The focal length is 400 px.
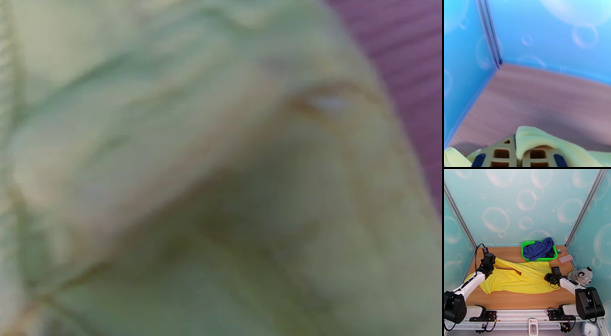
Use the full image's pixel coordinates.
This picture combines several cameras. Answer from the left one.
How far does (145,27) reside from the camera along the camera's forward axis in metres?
0.093

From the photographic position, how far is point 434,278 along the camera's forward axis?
8.0 centimetres

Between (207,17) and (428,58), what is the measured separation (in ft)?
0.175

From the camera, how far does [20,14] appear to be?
99mm

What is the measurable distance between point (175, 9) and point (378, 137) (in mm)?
56

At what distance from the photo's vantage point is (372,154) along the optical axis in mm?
83

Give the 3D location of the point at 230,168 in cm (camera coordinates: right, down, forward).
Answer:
(0.2, 0.0, 8.6)

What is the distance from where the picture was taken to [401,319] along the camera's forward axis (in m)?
0.080

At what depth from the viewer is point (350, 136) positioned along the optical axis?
0.084m

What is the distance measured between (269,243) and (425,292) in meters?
0.040

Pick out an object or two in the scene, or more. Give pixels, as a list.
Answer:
- cloth (166, 227)

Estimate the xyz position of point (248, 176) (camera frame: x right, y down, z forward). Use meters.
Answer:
(0.006, 0.002, 0.086)

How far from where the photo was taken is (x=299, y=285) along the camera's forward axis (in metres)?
0.084

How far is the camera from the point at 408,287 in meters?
0.080

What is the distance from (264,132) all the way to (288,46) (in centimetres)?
2.0
